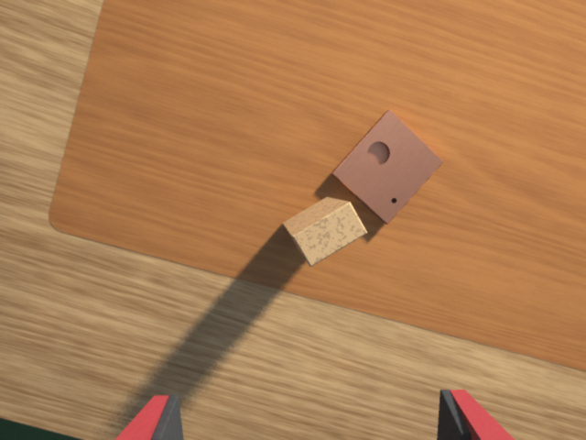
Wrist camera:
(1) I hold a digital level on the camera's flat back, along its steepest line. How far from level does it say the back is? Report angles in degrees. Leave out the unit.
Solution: 7
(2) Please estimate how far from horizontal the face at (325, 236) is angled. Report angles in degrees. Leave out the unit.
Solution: 0
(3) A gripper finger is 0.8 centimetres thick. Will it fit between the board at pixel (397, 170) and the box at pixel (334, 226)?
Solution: Yes
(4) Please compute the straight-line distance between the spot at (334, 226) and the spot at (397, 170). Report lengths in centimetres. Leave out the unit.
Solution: 10.1
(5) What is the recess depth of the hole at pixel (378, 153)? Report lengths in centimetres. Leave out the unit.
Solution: 0.5
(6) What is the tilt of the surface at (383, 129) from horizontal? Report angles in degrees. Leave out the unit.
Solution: 0
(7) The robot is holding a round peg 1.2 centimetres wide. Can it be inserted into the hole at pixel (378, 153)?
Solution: Yes
